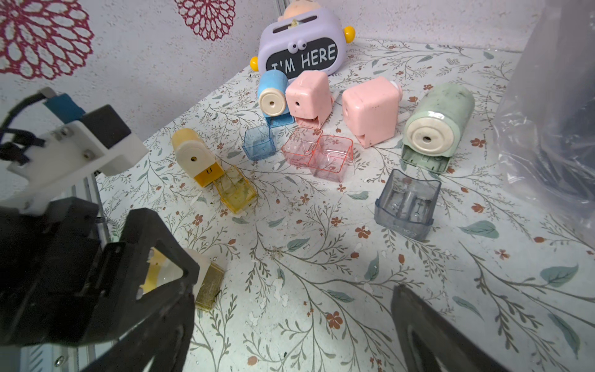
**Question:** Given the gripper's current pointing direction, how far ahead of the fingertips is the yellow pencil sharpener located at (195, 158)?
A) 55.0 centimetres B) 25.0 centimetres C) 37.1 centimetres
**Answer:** B

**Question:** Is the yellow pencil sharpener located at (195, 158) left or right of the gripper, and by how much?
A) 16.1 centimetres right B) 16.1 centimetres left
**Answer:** B

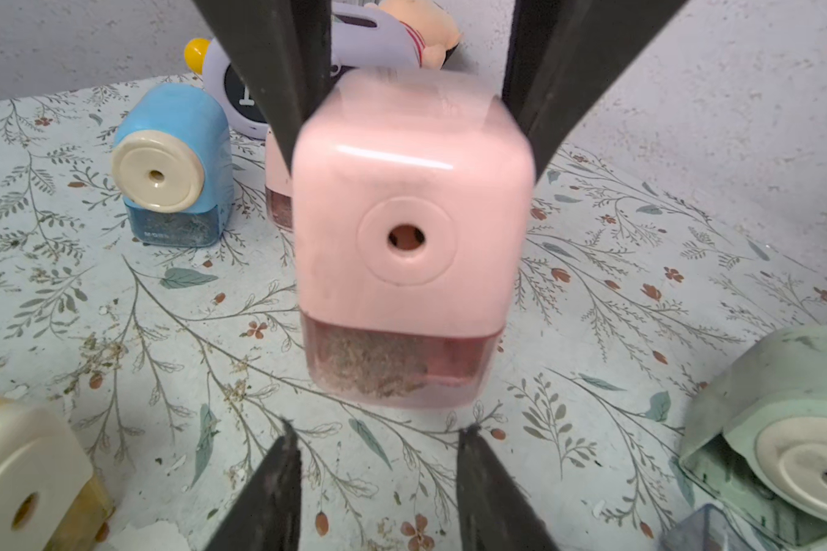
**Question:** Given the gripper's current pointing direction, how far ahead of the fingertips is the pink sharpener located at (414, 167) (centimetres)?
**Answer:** 0.7 centimetres.

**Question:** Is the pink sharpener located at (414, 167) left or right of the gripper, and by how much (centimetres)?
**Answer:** 0.6 centimetres right.

